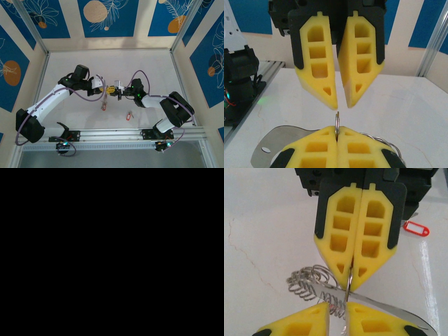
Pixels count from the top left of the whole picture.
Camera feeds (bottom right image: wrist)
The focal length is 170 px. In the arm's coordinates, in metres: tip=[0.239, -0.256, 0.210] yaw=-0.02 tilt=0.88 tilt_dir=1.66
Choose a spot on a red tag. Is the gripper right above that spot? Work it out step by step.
Red tag: at (416, 228)
Going straight down, the gripper lands at: (353, 318)
Offset right in the image ≈ 0.130 m
Offset up in the image ≈ 0.158 m
Image right, in the arm's axes = (cos(yaw), sin(yaw)) = (cos(-0.02), sin(-0.02)) = (1.000, -0.020)
Image up, in the arm's axes = (-sin(yaw), cos(yaw)) = (0.020, 1.000)
Move = offset right × image right + offset up × image up = 0.130 × (1.000, -0.020) + 0.158 × (0.020, 1.000) = (0.133, 0.155) m
New position = tip + move = (0.239, -0.256) + (0.133, 0.155) = (0.372, -0.101) m
Distance to move = √(0.133² + 0.155²) = 0.204 m
Lined up (within 0.02 m)? 0.204 ≥ 0.02, so no
